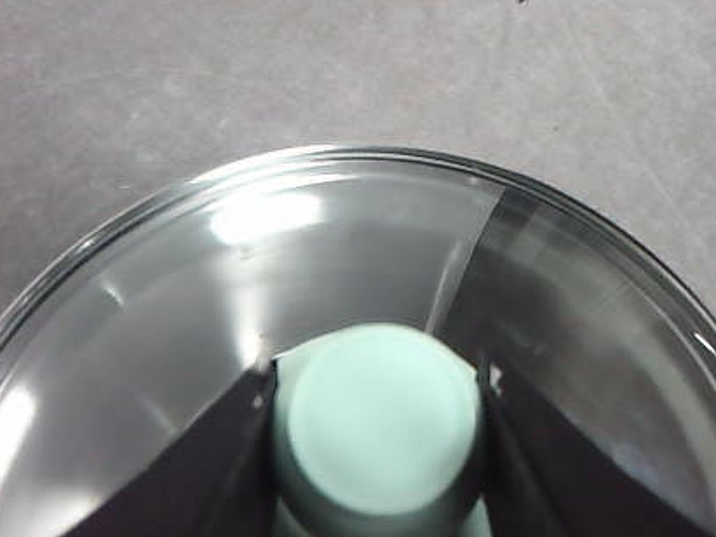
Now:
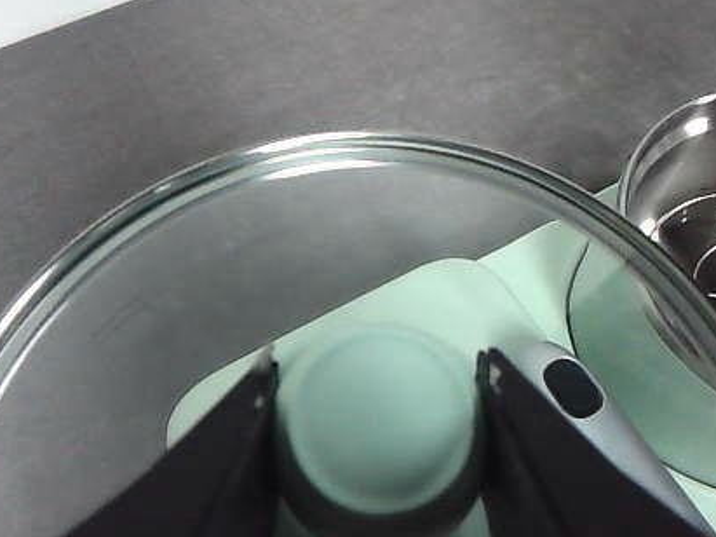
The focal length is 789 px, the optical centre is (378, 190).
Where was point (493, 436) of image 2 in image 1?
on the gripper
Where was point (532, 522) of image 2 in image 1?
on the gripper
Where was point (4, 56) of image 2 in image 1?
out of view
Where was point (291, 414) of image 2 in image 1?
moved
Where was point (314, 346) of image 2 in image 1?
moved
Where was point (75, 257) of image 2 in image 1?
moved
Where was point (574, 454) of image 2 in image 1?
on the gripper
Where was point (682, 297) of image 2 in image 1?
moved
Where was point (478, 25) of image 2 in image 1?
out of view
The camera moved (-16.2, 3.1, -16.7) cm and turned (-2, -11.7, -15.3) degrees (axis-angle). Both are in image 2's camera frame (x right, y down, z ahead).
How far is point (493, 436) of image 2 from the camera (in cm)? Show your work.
In image 1: it moves with the camera, so can't triangulate
Depth by eye ≈ 10.3 cm
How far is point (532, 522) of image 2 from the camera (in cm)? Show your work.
In image 1: it moves with the camera, so can't triangulate
Depth by eye ≈ 8.8 cm
